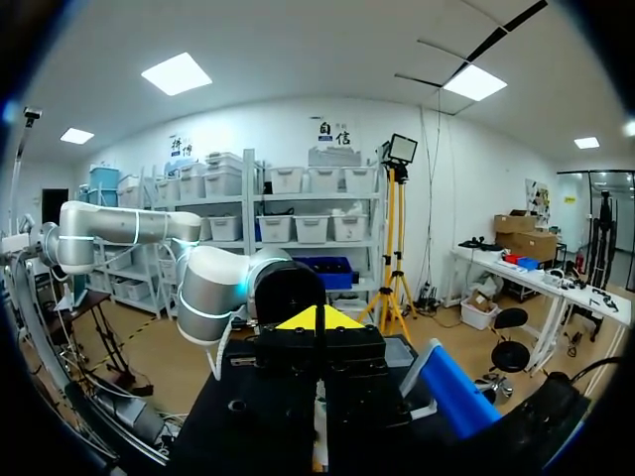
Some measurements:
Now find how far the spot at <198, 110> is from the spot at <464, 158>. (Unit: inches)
approx 145.9 inches
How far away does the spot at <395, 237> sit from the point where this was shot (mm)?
Depth: 2289 millimetres.
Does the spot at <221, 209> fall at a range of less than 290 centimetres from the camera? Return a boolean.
true
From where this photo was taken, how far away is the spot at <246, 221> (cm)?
The spot at <246, 221> sits about 176.6 centimetres away.
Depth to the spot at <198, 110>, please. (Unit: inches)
Depth: 82.0 inches.
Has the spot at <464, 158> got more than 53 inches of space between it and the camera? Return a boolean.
true
